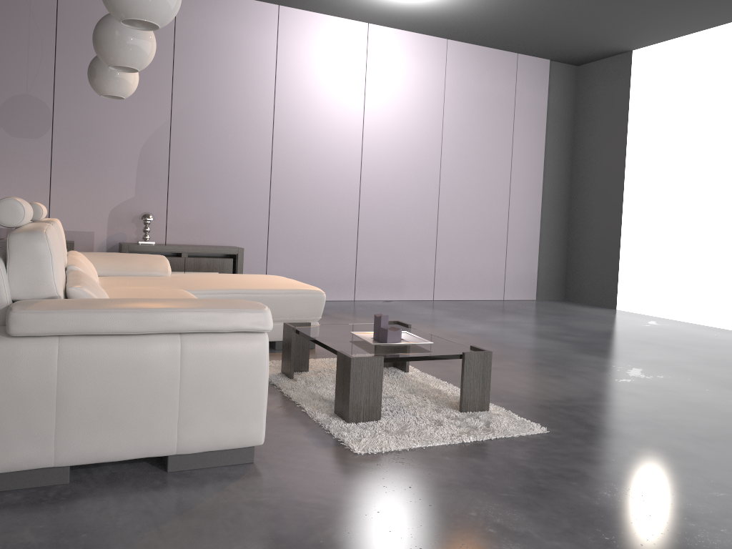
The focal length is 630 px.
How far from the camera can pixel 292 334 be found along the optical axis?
325 centimetres

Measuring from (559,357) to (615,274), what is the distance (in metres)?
3.56

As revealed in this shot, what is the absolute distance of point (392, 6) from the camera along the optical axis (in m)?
6.24

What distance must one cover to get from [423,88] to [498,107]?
1.04 meters

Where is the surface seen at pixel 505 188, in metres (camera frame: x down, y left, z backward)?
(-0.66, -1.69, -7.67)

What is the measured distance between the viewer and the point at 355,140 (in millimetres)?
6808

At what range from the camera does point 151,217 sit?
5703 millimetres

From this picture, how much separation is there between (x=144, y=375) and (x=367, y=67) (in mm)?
5443

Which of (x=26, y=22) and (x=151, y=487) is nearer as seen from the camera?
(x=151, y=487)

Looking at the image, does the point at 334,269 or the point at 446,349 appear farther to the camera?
the point at 334,269

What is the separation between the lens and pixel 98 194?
5.76 metres

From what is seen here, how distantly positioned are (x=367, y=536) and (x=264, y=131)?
5180 millimetres

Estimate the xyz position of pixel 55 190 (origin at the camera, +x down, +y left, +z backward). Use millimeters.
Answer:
(-467, 2752, -5610)

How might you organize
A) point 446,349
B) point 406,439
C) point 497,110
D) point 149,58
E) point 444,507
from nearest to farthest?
point 444,507 → point 406,439 → point 446,349 → point 149,58 → point 497,110

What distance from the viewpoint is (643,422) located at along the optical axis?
9.35 feet

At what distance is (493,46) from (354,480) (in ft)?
20.9

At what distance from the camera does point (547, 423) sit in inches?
109

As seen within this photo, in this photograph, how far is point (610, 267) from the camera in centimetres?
749

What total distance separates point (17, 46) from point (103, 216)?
1601 millimetres

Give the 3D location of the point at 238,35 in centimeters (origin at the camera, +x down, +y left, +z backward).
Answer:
(-204, 126, -623)

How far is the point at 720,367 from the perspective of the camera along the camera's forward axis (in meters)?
4.21

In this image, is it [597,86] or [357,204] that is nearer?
[357,204]

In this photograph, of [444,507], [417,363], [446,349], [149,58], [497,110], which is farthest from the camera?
[497,110]
